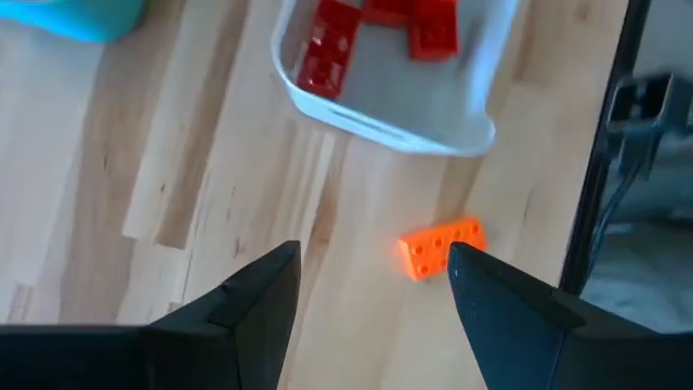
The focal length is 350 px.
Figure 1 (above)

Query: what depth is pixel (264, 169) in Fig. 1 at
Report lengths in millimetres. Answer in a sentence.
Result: I'd say 266 millimeters.
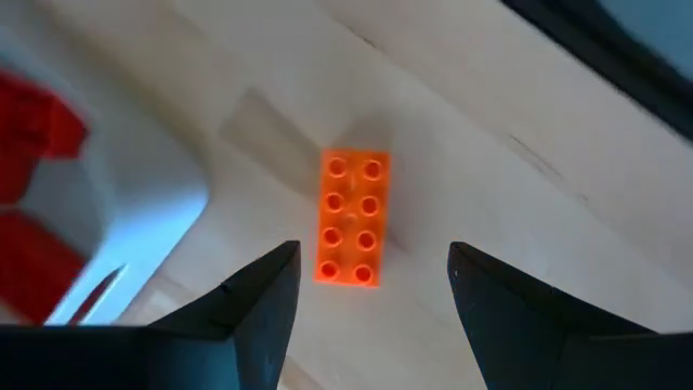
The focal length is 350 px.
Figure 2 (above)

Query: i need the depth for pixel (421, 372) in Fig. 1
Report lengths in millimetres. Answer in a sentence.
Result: It's roughly 297 millimeters from the lens.
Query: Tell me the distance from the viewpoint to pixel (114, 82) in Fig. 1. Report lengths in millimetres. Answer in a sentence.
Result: The camera is 243 millimeters from pixel (114, 82) in Fig. 1.
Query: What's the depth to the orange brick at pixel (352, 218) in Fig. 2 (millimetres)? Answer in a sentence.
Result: The orange brick at pixel (352, 218) in Fig. 2 sits about 163 millimeters away.
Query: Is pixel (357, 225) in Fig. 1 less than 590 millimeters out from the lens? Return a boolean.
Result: True
